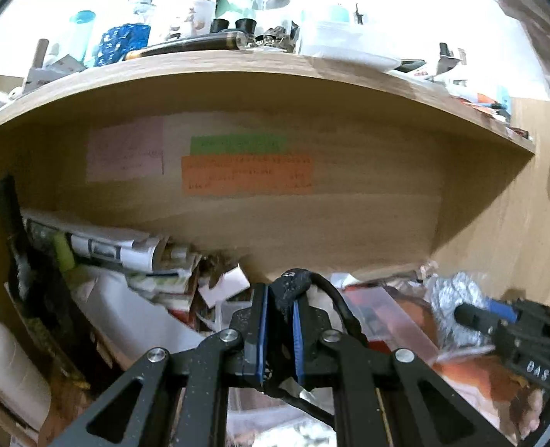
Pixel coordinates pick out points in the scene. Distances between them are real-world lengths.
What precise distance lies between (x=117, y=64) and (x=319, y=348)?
0.603ft

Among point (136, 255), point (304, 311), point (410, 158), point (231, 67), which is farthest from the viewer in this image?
point (410, 158)

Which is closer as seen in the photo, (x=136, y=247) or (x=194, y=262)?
(x=136, y=247)

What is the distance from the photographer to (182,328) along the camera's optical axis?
0.947 feet

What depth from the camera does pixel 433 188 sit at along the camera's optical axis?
1.390ft

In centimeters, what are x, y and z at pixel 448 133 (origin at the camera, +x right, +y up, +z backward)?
(28.9, 15.4, -29.7)

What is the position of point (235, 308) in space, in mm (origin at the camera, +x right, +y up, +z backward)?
(-53, -111, -297)

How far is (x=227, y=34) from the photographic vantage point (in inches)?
4.16

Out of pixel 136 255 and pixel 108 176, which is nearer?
pixel 136 255

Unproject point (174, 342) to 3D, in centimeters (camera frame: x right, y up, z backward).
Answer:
(-13.6, -15.9, -26.9)

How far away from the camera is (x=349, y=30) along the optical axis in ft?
0.327

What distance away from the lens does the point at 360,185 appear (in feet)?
1.297

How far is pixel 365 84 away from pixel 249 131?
228 mm

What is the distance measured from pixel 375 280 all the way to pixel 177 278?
1.302 feet

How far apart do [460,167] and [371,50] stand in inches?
16.60

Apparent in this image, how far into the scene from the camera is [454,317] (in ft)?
0.476

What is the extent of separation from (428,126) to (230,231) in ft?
1.181

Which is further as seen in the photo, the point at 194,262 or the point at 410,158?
the point at 410,158

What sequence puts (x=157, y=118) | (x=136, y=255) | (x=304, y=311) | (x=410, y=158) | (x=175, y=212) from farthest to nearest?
(x=410, y=158) → (x=175, y=212) → (x=157, y=118) → (x=136, y=255) → (x=304, y=311)

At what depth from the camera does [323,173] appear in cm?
37.7

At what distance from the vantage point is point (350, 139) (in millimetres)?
362

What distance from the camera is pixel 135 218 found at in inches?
13.55

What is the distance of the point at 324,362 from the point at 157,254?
11.73 inches
